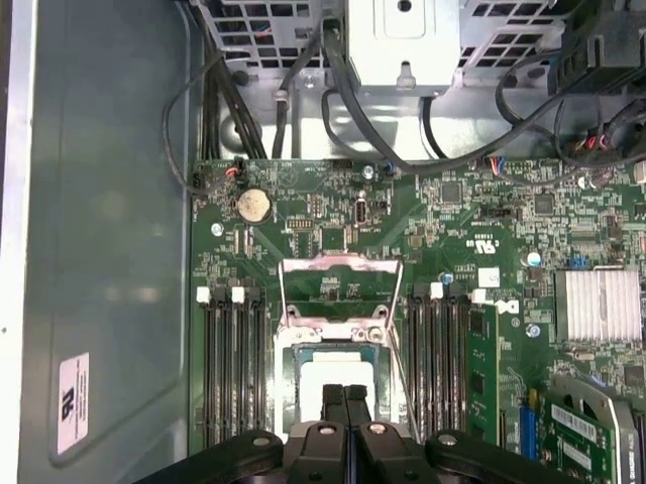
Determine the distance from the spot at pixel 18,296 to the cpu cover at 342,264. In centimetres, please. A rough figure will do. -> Approximately 17 cm.
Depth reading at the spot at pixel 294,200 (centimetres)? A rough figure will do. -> Approximately 25 cm.
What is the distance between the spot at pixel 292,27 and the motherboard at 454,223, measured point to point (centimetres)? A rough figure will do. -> Approximately 15 cm.
